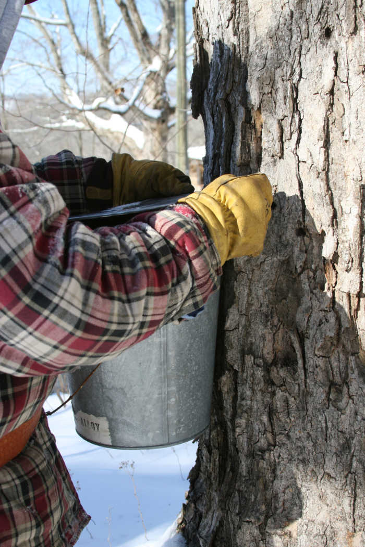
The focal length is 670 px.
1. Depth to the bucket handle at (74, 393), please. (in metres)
1.114
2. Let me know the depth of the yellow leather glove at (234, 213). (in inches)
36.2
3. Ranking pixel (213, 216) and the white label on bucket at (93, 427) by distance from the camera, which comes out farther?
white label on bucket at (93, 427)
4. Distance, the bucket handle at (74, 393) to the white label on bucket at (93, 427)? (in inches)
2.8
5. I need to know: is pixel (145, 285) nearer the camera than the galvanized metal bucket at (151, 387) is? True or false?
true
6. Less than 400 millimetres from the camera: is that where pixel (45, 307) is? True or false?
false
